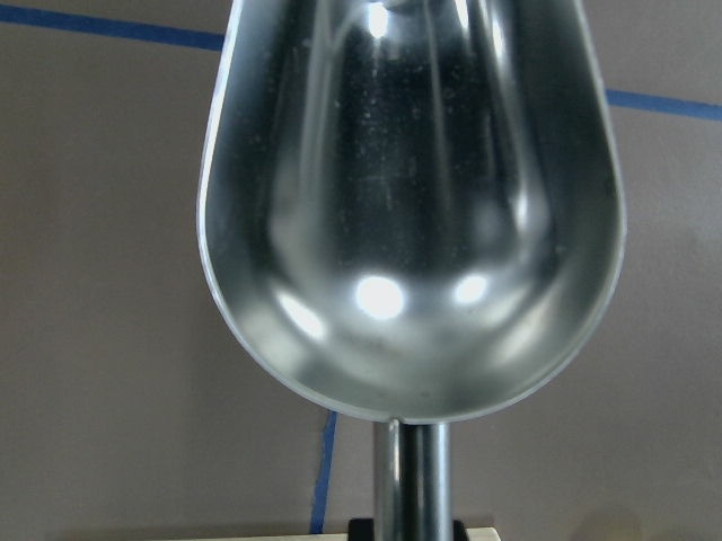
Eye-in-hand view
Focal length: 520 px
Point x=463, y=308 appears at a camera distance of 131 mm.
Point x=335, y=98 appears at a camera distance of 147 mm.
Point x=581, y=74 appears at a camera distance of 158 mm.
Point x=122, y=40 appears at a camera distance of 304 mm.
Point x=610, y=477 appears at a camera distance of 383 mm.
